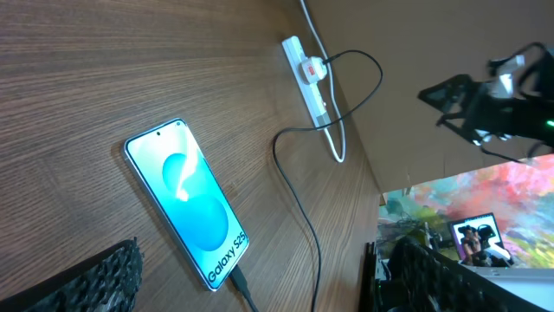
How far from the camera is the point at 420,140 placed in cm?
92.5

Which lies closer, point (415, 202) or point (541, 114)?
point (541, 114)

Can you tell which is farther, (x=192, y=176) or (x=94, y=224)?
(x=192, y=176)

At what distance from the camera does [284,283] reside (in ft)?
1.123

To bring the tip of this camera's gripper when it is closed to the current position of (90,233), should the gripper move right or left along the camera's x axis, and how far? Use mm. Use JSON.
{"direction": "left", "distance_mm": 118}

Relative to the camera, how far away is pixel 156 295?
0.663 ft

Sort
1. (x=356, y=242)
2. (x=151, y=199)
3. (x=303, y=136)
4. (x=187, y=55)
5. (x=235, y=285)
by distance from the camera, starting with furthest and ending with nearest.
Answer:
(x=356, y=242) > (x=303, y=136) > (x=187, y=55) > (x=235, y=285) > (x=151, y=199)

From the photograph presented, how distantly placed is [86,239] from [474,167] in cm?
105.1

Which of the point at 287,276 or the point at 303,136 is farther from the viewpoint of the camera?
the point at 303,136

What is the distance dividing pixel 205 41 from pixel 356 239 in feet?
1.652

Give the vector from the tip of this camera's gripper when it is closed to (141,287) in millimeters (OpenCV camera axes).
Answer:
(-94, 57, 99)

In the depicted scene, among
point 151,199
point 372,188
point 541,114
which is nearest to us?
point 151,199

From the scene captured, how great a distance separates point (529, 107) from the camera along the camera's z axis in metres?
0.397

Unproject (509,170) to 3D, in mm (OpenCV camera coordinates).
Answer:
(1483, 84, 1776)

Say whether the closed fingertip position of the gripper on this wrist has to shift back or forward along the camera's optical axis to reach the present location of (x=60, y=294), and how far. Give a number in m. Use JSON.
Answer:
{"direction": "back", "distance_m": 0.033}

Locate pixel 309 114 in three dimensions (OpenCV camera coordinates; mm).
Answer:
(67, -89, 595)

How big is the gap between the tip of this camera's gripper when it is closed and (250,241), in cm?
22.5

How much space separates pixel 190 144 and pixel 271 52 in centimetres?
31.7

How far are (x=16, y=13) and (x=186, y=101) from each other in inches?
5.34

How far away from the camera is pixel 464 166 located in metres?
0.911

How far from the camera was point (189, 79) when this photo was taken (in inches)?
11.84

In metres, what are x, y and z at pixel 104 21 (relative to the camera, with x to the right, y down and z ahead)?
(-0.144, -0.113, 0.231)

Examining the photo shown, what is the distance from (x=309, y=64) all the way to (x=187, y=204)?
0.415 meters

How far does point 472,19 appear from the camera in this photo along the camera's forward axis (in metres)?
0.748

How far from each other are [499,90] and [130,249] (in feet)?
1.806

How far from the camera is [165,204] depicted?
0.731 feet

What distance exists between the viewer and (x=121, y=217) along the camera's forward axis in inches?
7.76
